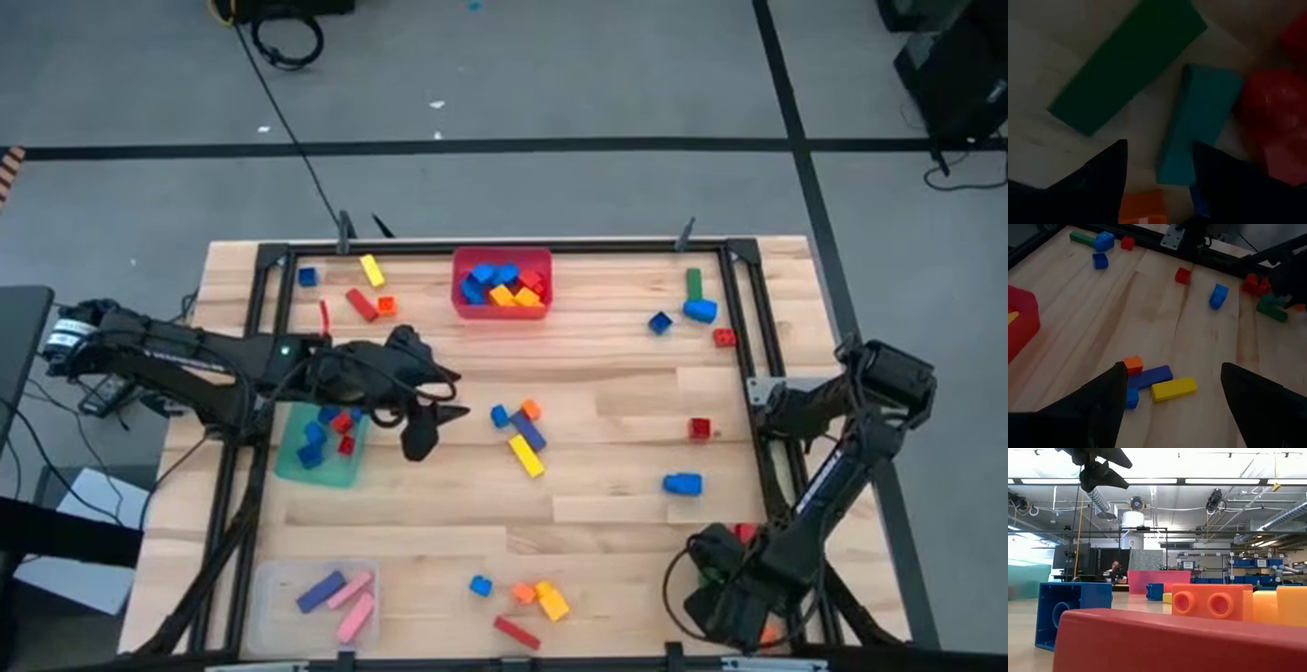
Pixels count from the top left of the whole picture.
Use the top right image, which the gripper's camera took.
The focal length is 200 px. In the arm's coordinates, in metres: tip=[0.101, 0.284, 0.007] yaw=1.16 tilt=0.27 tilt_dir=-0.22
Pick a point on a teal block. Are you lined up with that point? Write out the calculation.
Teal block: at (1197, 127)
Going straight down, the gripper lands at: (1160, 134)
Gap right in the picture ≈ 0.018 m
Gap up in the picture ≈ 0.010 m
Picture right, in the arm's axes = (cos(yaw), sin(yaw)) = (cos(1.16), sin(1.16)) = (0.399, 0.917)
Picture up, in the arm's axes = (-sin(yaw), cos(yaw)) = (-0.917, 0.399)
Move = gap right × picture right + gap up × picture up = 0.018 × (0.399, 0.917) + 0.010 × (-0.917, 0.399) = (-0.002, 0.020) m
New position = tip + move = (0.101, 0.284) + (-0.002, 0.020) = (0.099, 0.304) m
Length of the move = √((-0.002)² + 0.020²) = 0.02010 m
Lined up (within 0.02 m)? 0.02010 ≥ 0.02, so no
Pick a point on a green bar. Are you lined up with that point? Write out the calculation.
Green bar: at (1129, 64)
Going straight down, the gripper lands at: (1160, 134)
Gap right in the picture ≈ -0.016 m
Gap up in the picture ≈ 0.044 m
Picture right, in the arm's axes = (cos(yaw), sin(yaw)) = (cos(1.16), sin(1.16)) = (0.399, 0.917)
Picture up, in the arm's axes = (-sin(yaw), cos(yaw)) = (-0.917, 0.399)
Move = gap right × picture right + gap up × picture up = -0.016 × (0.399, 0.917) + 0.044 × (-0.917, 0.399) = (-0.047, 0.003) m
New position = tip + move = (0.101, 0.284) + (-0.047, 0.003) = (0.054, 0.287) m
Length of the move = √((-0.047)² + 0.003²) = 0.047 m
Lined up (within 0.02 m)? 0.047 ≥ 0.02, so no
